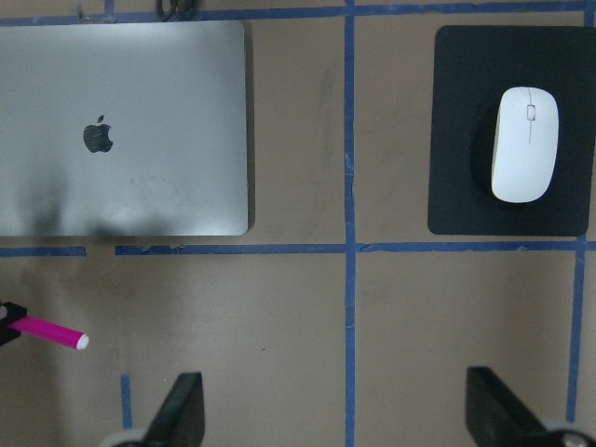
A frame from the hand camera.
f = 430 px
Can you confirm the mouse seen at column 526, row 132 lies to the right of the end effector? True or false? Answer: True
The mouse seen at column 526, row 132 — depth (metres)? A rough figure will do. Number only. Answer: 0.41
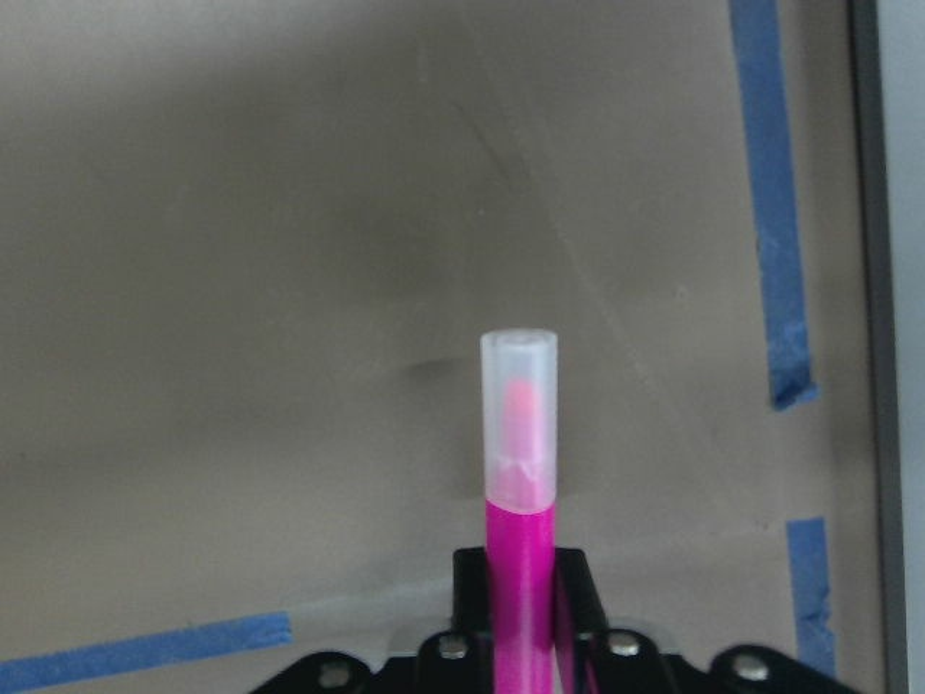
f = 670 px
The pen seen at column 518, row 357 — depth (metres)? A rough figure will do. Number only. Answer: 0.13
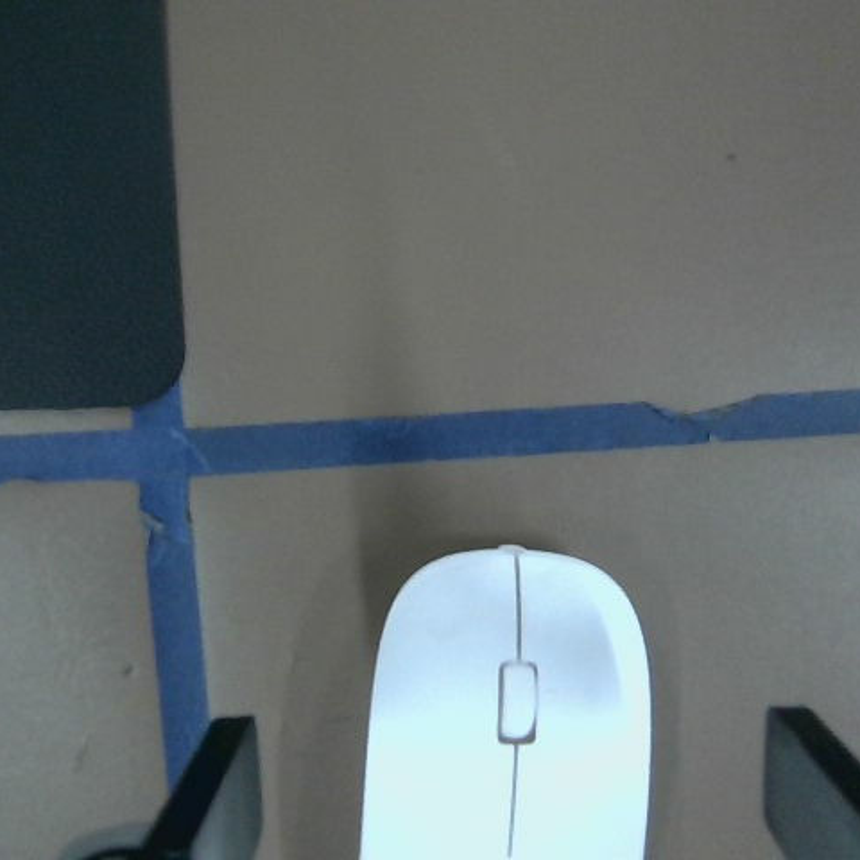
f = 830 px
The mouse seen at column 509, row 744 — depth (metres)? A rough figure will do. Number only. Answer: 0.16
